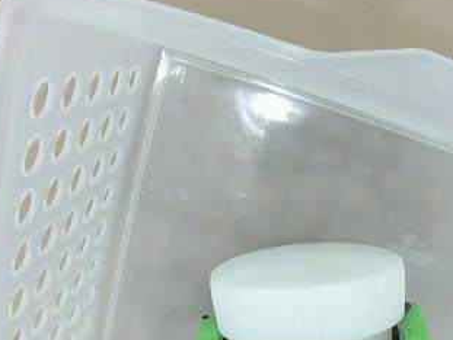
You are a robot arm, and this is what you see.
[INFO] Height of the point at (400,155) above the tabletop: 0 cm
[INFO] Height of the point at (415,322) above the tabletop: 4 cm
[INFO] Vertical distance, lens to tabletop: 16 cm
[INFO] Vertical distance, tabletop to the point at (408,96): 7 cm
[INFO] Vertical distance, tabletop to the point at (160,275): 0 cm
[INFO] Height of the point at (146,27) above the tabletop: 7 cm
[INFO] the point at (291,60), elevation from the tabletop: 7 cm
